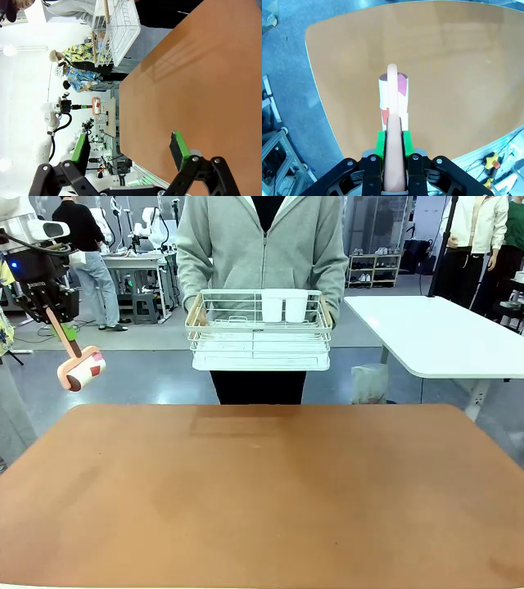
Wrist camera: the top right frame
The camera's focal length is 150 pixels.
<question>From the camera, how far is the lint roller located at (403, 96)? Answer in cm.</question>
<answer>19.9cm.</answer>
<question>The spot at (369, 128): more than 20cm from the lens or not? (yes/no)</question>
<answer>Yes.</answer>
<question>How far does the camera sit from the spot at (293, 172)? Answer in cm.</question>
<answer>122.2cm.</answer>
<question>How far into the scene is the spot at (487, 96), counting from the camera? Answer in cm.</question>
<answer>48.9cm.</answer>
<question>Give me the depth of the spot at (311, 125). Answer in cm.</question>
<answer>127.7cm.</answer>
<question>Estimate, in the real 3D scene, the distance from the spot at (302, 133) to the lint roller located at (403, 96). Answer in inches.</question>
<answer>58.0in.</answer>
